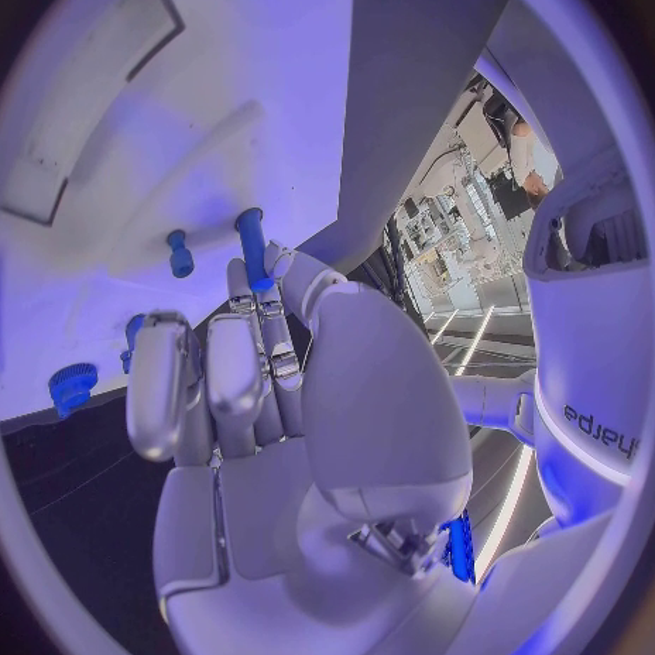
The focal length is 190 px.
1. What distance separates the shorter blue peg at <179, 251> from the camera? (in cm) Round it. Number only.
8
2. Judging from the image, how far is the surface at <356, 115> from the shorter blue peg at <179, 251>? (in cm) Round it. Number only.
13
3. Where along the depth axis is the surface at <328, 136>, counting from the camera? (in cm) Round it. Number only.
10
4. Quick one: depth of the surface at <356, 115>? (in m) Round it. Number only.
0.10
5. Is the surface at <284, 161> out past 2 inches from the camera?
Yes.
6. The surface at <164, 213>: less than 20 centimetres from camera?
Yes.
